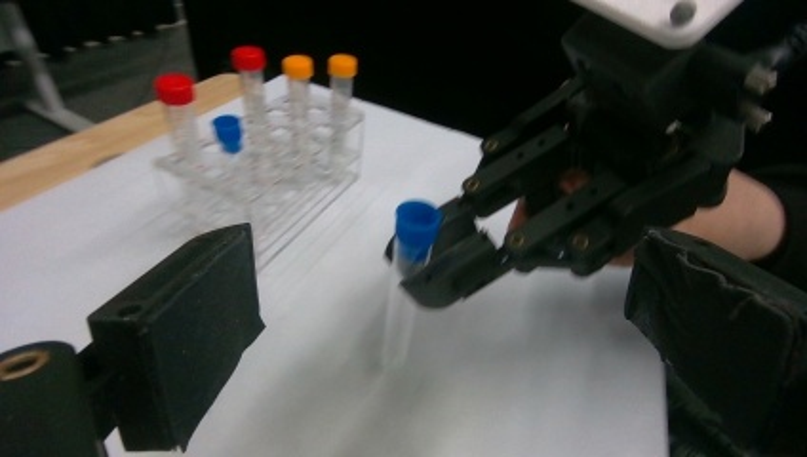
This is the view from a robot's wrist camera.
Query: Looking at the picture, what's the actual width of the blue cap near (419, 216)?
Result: I'd estimate 1.5cm.
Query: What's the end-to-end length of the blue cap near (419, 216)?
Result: Roughly 2.2cm at its longest.
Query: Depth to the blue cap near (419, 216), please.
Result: Somewhere near 15.6cm.
